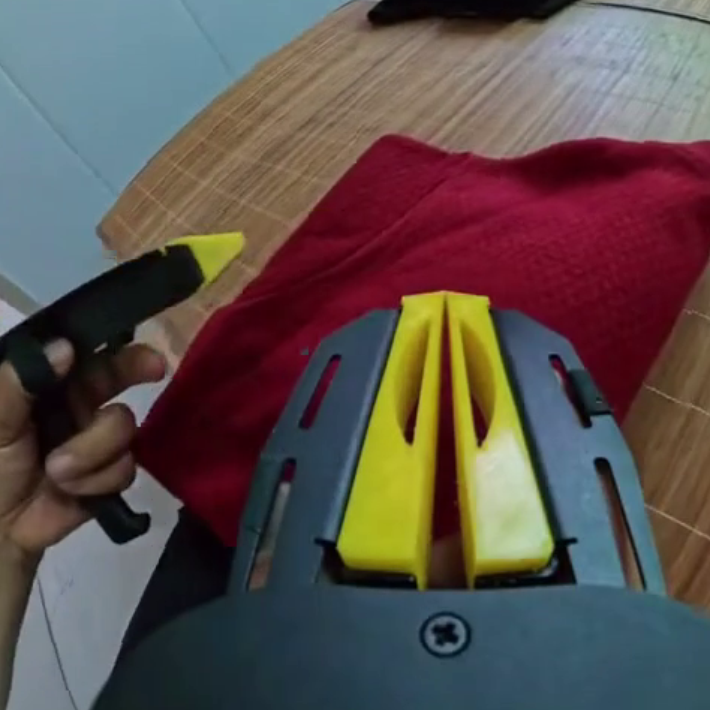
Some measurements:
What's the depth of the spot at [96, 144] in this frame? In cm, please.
127.9
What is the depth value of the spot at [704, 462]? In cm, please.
21.1
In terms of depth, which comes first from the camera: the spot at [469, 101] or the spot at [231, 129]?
spot at [469, 101]
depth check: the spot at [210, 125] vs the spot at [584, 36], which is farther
spot at [210, 125]
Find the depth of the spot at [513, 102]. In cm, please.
44.8
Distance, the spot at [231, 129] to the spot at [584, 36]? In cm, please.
67.5
